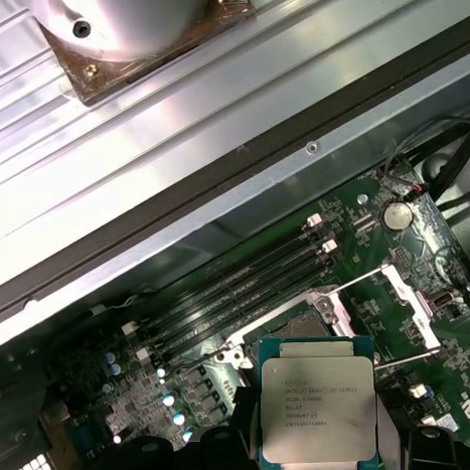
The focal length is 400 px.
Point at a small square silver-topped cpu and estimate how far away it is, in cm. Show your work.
Pixel: (318, 400)
Edges: (317, 358), (319, 462)
Span in pixels = sqrt((319 - 317)**2 + (462 - 358)**2) = 104 px
Actual span ~ 3.7 cm
Distance from the camera = focal length * actual span / span in pixels = 400 * 3.7 / 104 = 14.2 cm
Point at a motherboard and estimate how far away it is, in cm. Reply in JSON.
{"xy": [367, 261], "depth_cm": 28.8}
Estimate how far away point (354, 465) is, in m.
0.143
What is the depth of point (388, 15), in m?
0.309
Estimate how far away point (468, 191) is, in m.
0.307
